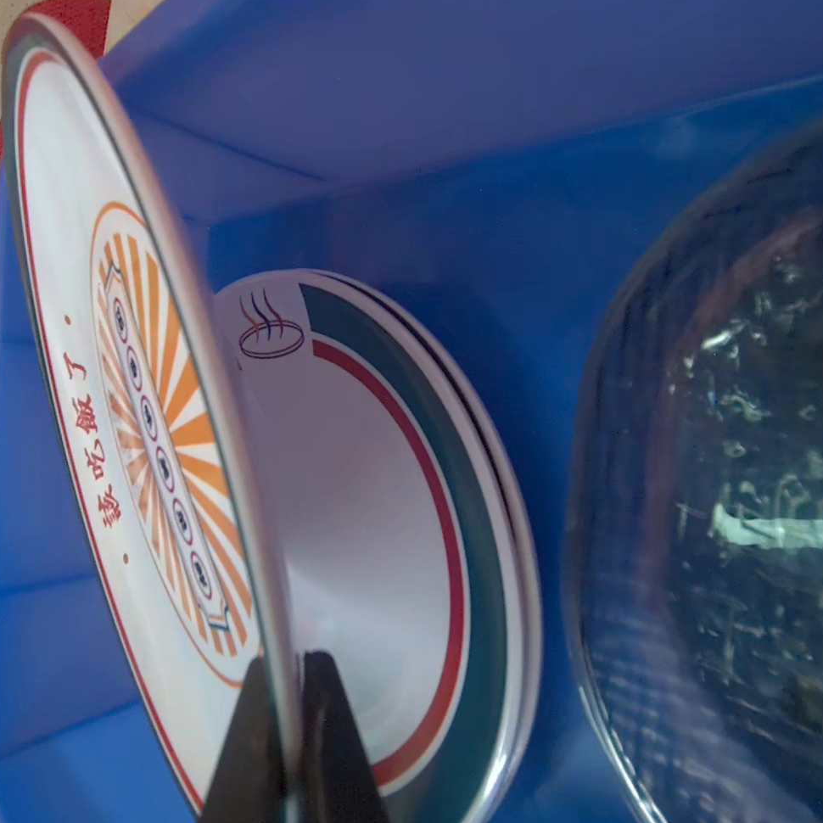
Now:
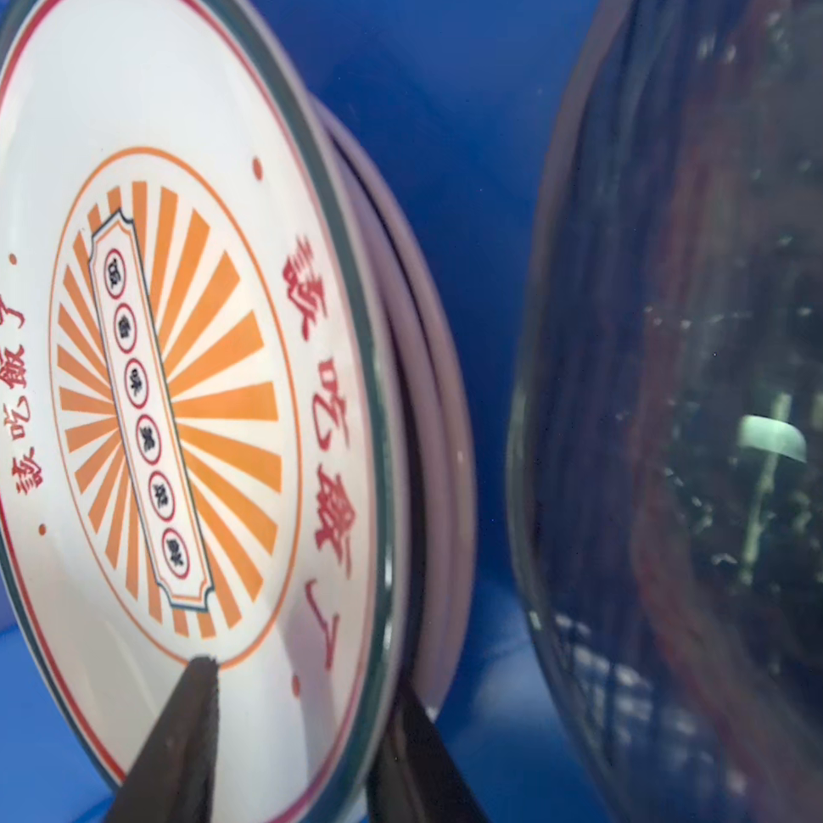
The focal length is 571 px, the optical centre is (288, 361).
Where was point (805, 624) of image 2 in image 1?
[762, 698]
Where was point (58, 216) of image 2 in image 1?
hidden
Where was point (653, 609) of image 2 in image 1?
[665, 685]
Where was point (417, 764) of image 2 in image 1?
on the gripper
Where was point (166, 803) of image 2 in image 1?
on the gripper
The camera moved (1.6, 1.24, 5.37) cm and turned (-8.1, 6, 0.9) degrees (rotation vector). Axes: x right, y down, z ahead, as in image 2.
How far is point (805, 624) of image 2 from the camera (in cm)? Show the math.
In image 1: (762, 698)
Lens distortion: small, but non-square pixels can throw off triangulation
Estimated depth ≈ 6.5 cm
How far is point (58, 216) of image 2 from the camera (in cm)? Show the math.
In image 1: hidden, so can't triangulate
Estimated depth ≈ 15.6 cm
